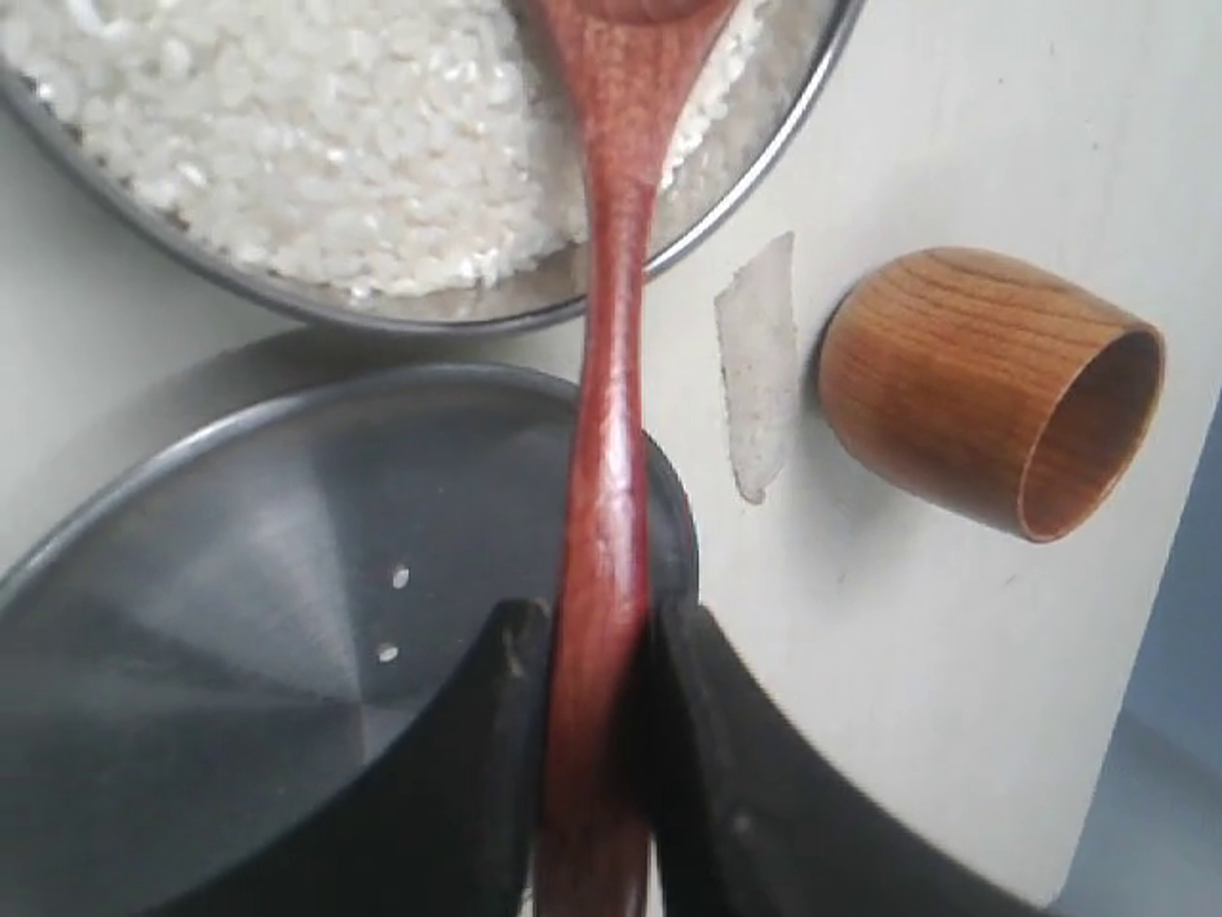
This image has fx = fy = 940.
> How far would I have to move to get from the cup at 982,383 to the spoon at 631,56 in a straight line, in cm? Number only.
15.4
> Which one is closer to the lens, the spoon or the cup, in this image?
spoon
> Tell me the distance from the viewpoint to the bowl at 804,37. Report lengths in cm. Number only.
16.0
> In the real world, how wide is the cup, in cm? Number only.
9.6
